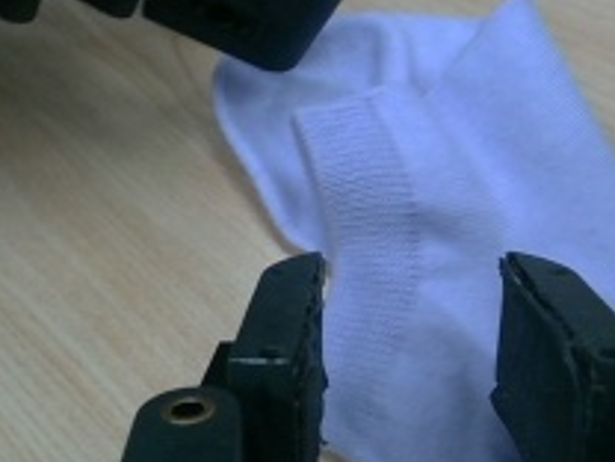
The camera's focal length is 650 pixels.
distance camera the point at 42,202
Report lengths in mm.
158

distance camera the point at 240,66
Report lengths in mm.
167

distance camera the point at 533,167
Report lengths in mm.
130

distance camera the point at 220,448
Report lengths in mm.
62

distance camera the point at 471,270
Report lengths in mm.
109

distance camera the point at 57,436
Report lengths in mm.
126

